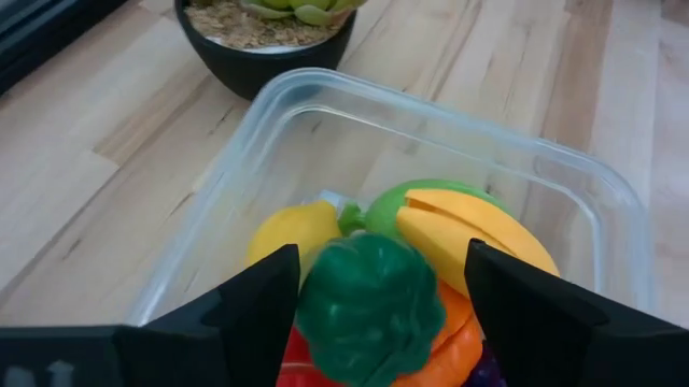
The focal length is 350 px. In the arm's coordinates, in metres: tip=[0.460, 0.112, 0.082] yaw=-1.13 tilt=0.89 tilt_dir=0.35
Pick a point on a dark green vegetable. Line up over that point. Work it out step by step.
Dark green vegetable: at (370, 296)
Going straight down, the gripper lands at: (380, 257)
Gap right in the image ≈ -0.004 m
Gap up in the image ≈ -0.014 m
Image right, in the arm's axes = (cos(yaw), sin(yaw)) = (cos(-1.13), sin(-1.13)) = (0.427, -0.904)
Image up, in the arm's axes = (-sin(yaw), cos(yaw)) = (0.904, 0.427)
Move = gap right * image right + gap up * image up = -0.004 * (0.427, -0.904) + (-0.014) * (0.904, 0.427) = (-0.014, -0.002) m
Target = tip + move = (0.460, 0.112) + (-0.014, -0.002) = (0.446, 0.110) m
Distance to move = sqrt((-0.014)^2 + (-0.002)^2) = 0.014 m
Lined up already (within 0.02 m)? 0.014 < 0.02, so yes
